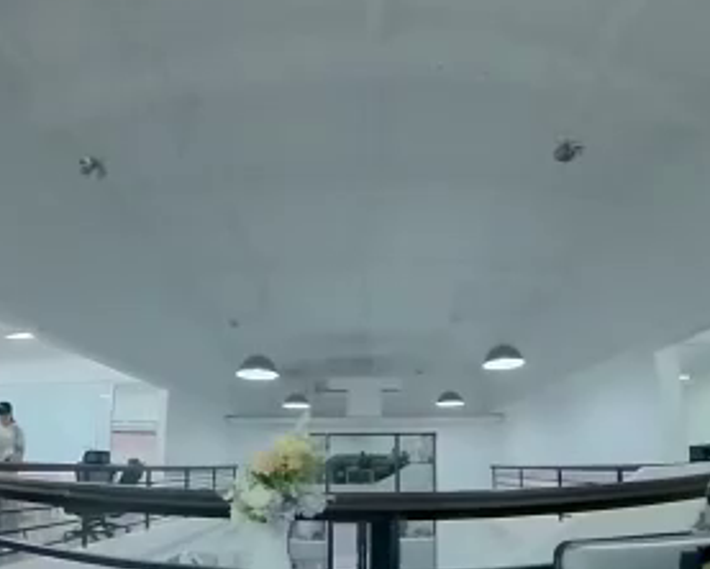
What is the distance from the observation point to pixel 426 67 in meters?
2.65

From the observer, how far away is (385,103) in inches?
114.27

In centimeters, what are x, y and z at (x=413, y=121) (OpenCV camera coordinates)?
(44.7, -126.4, 303.2)

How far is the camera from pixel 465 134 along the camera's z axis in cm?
310.2

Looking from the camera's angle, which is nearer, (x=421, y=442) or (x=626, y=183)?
(x=626, y=183)

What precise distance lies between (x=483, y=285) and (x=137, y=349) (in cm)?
419.8

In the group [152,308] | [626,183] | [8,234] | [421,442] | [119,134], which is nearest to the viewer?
[8,234]

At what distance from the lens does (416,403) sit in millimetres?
6605

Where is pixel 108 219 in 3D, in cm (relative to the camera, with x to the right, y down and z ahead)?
(-231.4, -73.5, 342.2)

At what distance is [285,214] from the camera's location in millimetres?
3878

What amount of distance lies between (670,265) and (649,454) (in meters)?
2.01

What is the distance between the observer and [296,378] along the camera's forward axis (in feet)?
21.30

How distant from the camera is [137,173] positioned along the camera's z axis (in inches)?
126.92

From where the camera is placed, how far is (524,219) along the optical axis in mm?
3834

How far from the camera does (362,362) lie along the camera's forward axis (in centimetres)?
653.4

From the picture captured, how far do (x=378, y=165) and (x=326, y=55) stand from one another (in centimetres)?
105.8

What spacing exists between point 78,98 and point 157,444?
4.21m

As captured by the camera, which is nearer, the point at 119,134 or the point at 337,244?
the point at 119,134

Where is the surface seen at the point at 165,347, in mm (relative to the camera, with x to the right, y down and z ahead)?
(-2383, 697, 4513)

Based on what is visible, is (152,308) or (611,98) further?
(152,308)

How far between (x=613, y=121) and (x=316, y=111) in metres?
2.26

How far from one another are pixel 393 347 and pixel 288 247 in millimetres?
2766

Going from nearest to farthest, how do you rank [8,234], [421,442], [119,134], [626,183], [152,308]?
[8,234], [119,134], [626,183], [152,308], [421,442]
